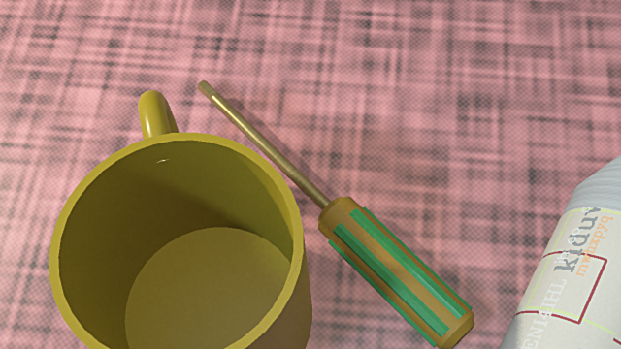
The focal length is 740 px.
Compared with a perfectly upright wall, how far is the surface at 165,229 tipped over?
0 deg

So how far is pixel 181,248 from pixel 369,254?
79 millimeters

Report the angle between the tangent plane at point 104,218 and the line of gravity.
0 deg

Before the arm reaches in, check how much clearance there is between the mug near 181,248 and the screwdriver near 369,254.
13 millimeters

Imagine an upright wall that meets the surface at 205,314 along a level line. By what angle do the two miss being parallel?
90 deg

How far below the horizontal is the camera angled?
64 deg

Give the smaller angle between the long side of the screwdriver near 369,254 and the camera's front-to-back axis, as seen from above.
39 deg

